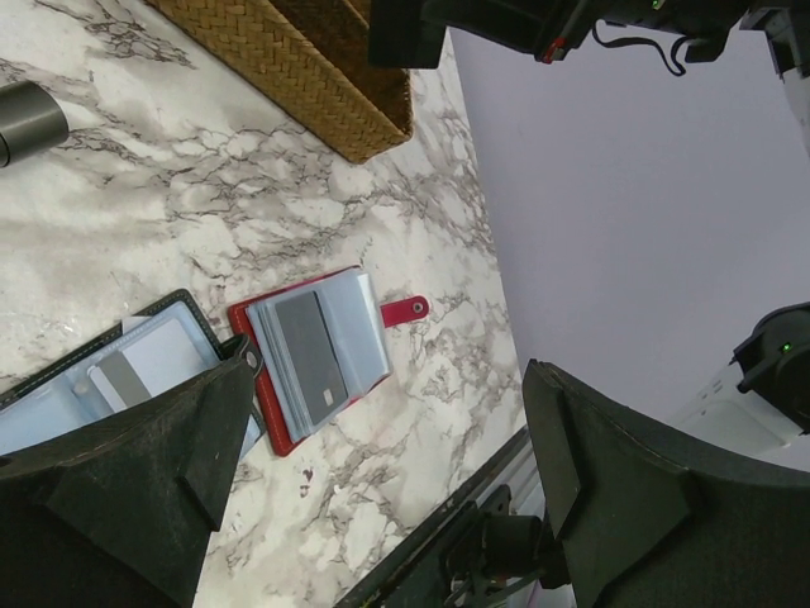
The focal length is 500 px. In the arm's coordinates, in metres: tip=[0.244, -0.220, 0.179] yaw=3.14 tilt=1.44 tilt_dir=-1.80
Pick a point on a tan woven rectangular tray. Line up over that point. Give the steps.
Tan woven rectangular tray: at (299, 50)
Spot straight below the gripper: (85, 431)
Error right in the picture: about 0.041 m
Error up in the picture: about 0.260 m
Picture right, in the arm's axes = (cos(yaw), sin(yaw)) = (cos(3.14), sin(3.14)) = (-1.000, 0.002)
Picture up, in the arm's axes = (-sin(yaw), cos(yaw)) = (-0.002, -1.000)
Move = error right * picture right + error up * picture up = 0.041 * (-1.000, 0.002) + 0.260 * (-0.002, -1.000) = (-0.042, -0.260) m
New position = tip + move = (0.244, -0.220) + (-0.042, -0.260) = (0.202, -0.480) m
Distance to move = sqrt((-0.042)^2 + (-0.260)^2) = 0.263 m
Lined up already (within 0.02 m)? 0.263 >= 0.02, so no
